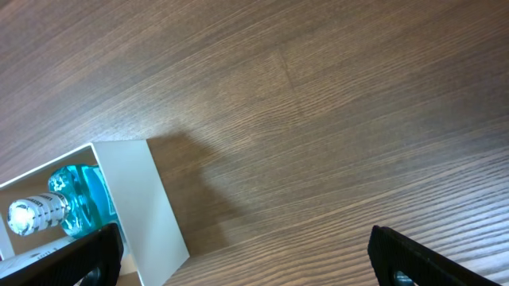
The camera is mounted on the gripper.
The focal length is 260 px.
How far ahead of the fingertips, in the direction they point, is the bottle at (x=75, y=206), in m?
0.130m
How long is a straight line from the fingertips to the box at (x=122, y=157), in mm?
277mm
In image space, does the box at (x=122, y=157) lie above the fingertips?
Yes
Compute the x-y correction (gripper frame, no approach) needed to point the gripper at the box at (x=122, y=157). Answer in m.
0.162m left, 0.080m down
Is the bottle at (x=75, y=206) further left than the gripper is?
Yes
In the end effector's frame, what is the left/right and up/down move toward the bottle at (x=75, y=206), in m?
0.176m left, 0.092m down
